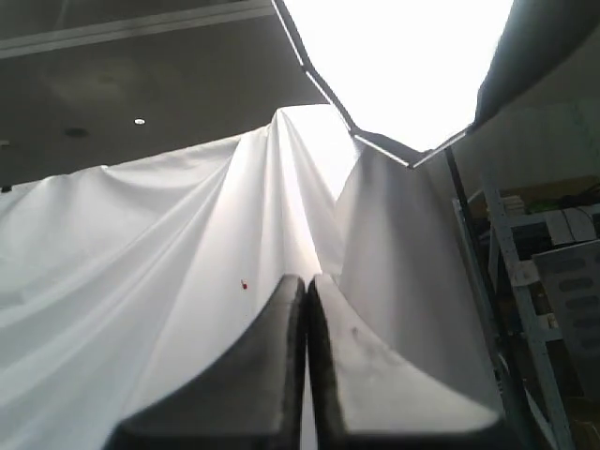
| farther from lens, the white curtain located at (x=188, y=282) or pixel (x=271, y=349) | the white curtain located at (x=188, y=282) |
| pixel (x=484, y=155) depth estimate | 335 cm |
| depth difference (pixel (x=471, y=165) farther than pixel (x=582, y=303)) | 240 cm |
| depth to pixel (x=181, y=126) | 356 cm |
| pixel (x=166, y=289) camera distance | 101 cm |
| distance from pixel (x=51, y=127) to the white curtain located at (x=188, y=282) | 313 cm |
